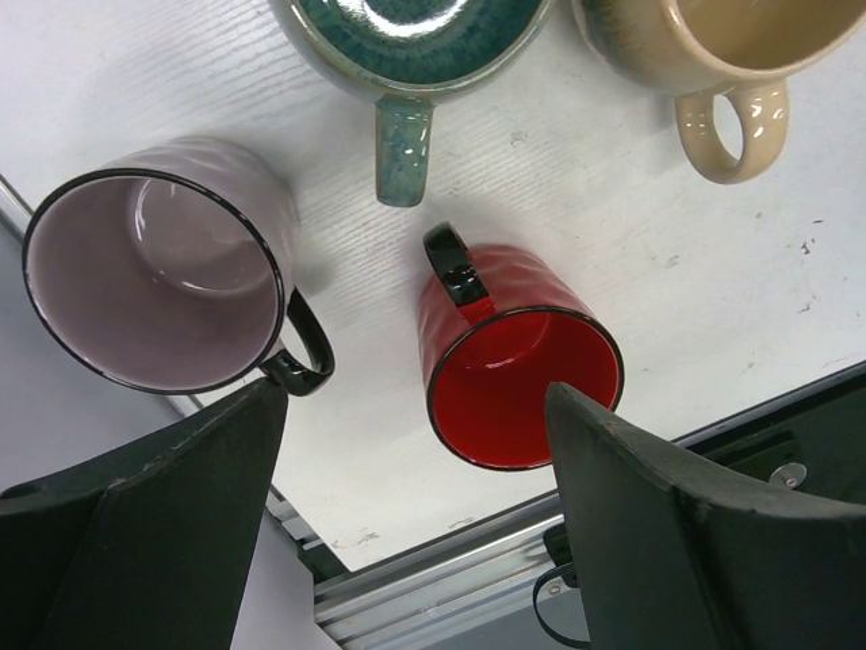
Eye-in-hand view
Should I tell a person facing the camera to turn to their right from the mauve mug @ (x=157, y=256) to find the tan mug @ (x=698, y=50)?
no
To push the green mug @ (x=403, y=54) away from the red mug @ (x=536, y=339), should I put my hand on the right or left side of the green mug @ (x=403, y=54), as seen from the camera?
right
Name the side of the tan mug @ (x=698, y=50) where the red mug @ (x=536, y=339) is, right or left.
left
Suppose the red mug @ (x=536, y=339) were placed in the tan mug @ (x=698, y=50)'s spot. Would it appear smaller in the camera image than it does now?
no
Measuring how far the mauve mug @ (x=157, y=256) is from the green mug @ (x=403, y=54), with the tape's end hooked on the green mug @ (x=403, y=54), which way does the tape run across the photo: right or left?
left
